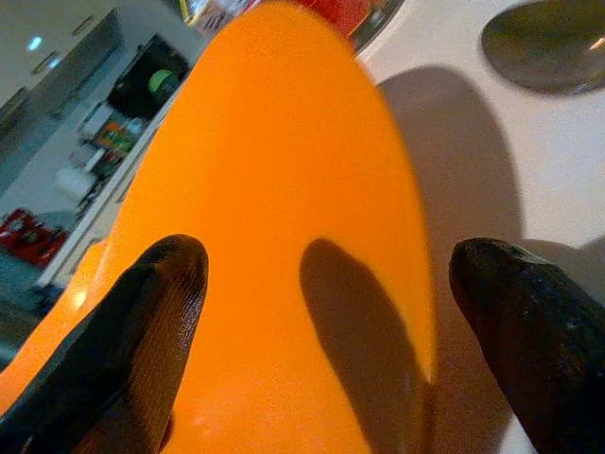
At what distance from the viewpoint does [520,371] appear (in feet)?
0.239

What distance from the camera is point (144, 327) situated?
0.064 m

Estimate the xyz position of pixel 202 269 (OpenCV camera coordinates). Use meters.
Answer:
(-0.026, 0.012, 0.100)

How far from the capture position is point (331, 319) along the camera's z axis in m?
0.118

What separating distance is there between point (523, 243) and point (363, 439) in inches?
2.61

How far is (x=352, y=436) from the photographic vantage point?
0.312 feet

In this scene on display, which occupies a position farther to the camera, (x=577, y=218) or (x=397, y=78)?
(x=397, y=78)

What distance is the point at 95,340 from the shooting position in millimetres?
61

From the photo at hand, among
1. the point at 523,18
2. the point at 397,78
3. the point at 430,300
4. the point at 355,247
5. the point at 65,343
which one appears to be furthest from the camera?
the point at 397,78

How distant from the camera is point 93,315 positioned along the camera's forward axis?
2.63 inches

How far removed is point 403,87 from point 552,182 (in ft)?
0.397

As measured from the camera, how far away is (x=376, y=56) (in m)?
0.275

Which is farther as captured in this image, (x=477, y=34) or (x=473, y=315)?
(x=477, y=34)

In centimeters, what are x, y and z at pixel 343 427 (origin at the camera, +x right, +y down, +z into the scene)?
(1.1, 5.2, 9.9)

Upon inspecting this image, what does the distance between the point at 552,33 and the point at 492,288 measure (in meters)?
0.109

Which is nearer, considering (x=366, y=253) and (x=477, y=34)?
(x=366, y=253)

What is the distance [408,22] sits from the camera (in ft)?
0.875

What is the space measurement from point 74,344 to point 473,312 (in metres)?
0.080

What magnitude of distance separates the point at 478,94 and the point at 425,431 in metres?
0.131

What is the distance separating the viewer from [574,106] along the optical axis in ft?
0.385

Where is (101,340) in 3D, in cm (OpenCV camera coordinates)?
(-3.2, 1.8, 6.1)

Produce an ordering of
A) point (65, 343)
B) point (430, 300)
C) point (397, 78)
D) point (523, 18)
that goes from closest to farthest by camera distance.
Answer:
1. point (65, 343)
2. point (430, 300)
3. point (523, 18)
4. point (397, 78)
